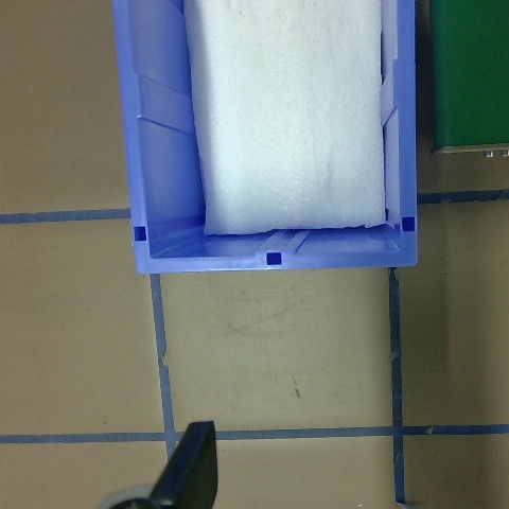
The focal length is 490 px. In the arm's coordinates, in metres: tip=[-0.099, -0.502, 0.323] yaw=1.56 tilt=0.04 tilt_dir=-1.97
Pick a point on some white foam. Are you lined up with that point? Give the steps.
White foam: at (286, 69)
Going straight down, the gripper lands at: (351, 281)
Error right in the image ~ -0.052 m
Error up in the image ~ 0.193 m
Image right, in the arm's axes = (cos(yaw), sin(yaw)) = (cos(1.56), sin(1.56)) = (0.011, 1.000)
Image up, in the arm's axes = (-sin(yaw), cos(yaw)) = (-1.000, 0.011)
Move = error right * image right + error up * image up = -0.052 * (0.011, 1.000) + 0.193 * (-1.000, 0.011) = (-0.194, -0.050) m
Goal = tip + move = (-0.099, -0.502) + (-0.194, -0.050) = (-0.293, -0.552) m
Distance to move = sqrt((-0.194)**2 + (-0.050)**2) = 0.200 m
Lined up (within 0.02 m)? 0.200 >= 0.02, so no
